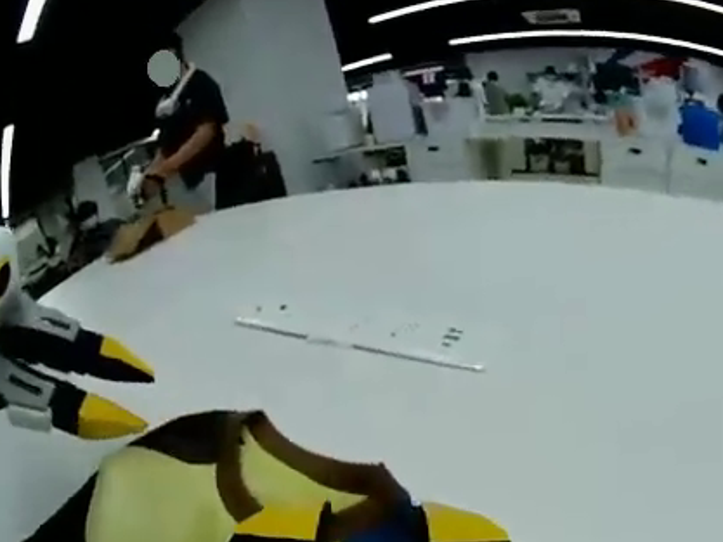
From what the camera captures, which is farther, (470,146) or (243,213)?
(470,146)

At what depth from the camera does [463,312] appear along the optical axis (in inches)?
12.88

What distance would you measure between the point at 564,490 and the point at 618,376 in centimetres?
10.6

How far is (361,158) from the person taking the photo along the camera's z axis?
123.72 inches

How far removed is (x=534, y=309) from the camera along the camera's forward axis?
0.31m

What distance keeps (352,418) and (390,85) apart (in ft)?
7.59

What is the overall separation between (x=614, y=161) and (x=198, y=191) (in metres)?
2.04

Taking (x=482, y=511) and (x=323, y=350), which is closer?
(x=482, y=511)

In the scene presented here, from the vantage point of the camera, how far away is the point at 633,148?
1.48 meters

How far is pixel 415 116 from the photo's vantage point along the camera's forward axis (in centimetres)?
220.0

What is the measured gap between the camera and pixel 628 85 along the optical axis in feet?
12.70

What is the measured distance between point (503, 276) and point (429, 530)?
0.33m

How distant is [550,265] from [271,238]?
52.8cm

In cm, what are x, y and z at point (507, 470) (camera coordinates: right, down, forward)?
(8.2, 10.8, 17.1)

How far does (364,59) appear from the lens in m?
4.94

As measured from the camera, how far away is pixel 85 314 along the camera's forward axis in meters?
0.65

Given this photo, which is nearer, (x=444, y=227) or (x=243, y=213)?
(x=444, y=227)

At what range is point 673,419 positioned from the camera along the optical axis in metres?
0.16

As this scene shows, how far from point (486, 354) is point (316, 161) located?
2652 millimetres

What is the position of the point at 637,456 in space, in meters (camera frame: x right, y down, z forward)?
(0.161, 0.099, 0.148)

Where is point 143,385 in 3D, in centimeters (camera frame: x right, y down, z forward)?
(-23.8, 11.5, 33.4)

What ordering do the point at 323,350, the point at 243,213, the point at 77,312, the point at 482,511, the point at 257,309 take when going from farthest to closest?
the point at 243,213, the point at 77,312, the point at 257,309, the point at 323,350, the point at 482,511

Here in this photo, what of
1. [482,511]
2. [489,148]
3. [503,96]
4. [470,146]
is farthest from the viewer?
[503,96]
